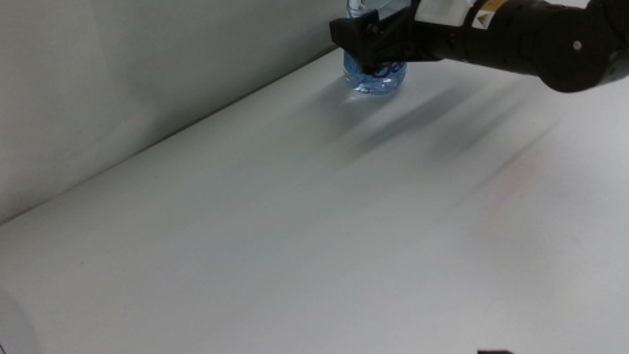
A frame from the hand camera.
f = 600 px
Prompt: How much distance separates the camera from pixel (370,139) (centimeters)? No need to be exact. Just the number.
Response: 57

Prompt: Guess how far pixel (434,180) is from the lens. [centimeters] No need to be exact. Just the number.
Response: 53

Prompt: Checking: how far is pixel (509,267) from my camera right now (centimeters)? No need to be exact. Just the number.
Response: 46

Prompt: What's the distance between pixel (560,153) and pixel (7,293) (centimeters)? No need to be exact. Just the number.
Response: 49

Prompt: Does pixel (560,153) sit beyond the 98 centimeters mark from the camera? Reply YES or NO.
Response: NO

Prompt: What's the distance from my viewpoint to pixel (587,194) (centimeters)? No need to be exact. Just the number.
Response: 51

